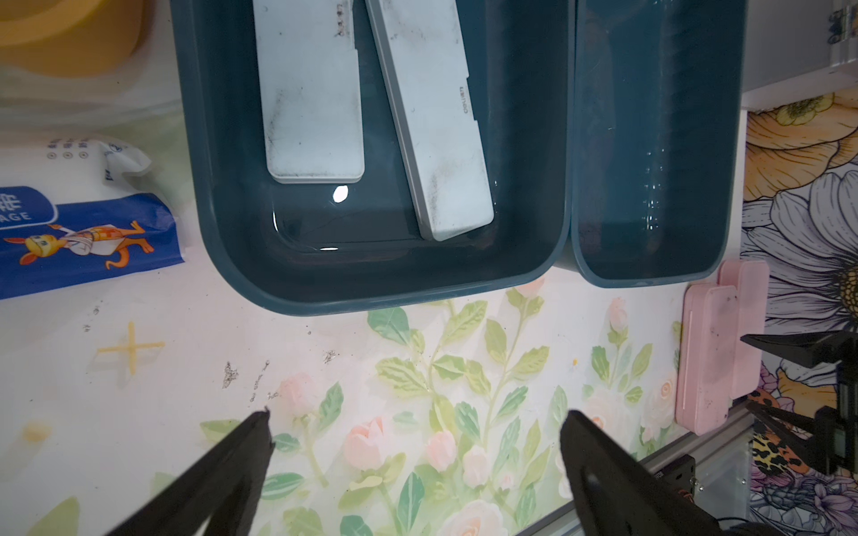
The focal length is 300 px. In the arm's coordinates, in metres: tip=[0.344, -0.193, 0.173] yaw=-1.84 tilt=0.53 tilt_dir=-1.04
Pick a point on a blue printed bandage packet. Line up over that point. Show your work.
Blue printed bandage packet: at (85, 229)
Going straight down, the gripper lands at: (343, 308)
Gap right in the image ≈ -0.140 m
Gap up in the image ≈ 0.060 m
Image right, in the arm's axes = (cos(yaw), sin(yaw)) = (cos(-1.84), sin(-1.84)) = (-0.266, -0.964)
Image up, in the arm's axes = (-sin(yaw), cos(yaw)) = (0.964, -0.266)
Move = gap right × image right + gap up × image up = -0.140 × (-0.266, -0.964) + 0.060 × (0.964, -0.266) = (0.095, 0.119) m
New position = tip + move = (0.344, -0.193) + (0.095, 0.119) = (0.439, -0.074) m
Length of the move = √(0.095² + 0.119²) = 0.152 m
Already lined up (within 0.02 m)? 0.152 ≥ 0.02, so no
